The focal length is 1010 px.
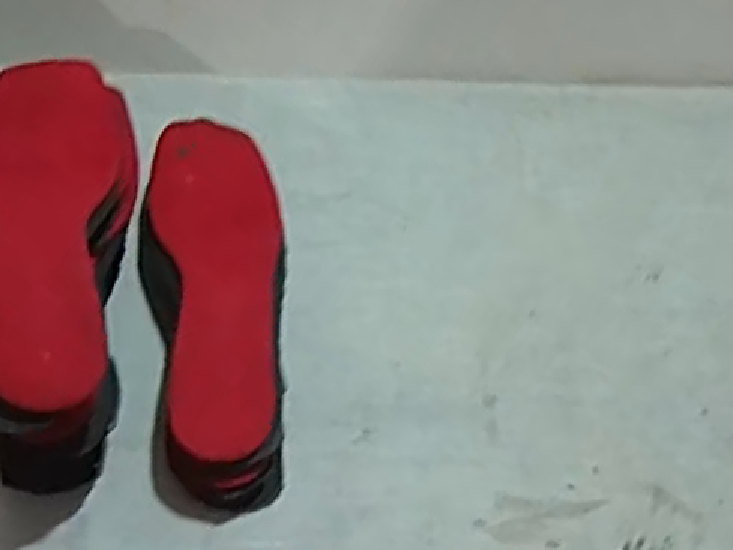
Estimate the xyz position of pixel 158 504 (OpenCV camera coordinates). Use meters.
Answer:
(-0.121, 0.133, 0.574)

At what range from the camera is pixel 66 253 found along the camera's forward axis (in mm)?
522

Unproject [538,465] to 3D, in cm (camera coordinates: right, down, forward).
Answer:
(10.6, 11.8, 63.1)

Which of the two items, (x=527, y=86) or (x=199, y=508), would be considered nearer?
(x=199, y=508)

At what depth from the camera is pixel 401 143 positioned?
747mm

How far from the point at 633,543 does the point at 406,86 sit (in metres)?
0.370

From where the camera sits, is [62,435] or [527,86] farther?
[527,86]

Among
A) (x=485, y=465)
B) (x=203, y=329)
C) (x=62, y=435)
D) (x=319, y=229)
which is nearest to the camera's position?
(x=62, y=435)

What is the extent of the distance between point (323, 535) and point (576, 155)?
1.122 feet

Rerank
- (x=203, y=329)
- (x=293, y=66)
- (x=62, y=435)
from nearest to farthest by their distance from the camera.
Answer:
(x=62, y=435)
(x=203, y=329)
(x=293, y=66)

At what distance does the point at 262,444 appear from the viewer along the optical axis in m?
0.541

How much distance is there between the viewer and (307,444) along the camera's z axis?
1.994 feet

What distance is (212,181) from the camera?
2.080ft

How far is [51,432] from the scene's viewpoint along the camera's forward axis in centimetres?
48.9

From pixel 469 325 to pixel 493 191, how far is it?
11.0cm

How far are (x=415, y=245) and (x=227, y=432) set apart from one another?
0.220m

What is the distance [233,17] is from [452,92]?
0.570 ft

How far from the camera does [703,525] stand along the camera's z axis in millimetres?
625

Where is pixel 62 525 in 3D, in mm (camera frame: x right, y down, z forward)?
(-174, 143, 559)

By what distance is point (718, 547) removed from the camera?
2.030 ft

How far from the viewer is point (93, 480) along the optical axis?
57.6 cm

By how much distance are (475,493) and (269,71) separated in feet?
1.155
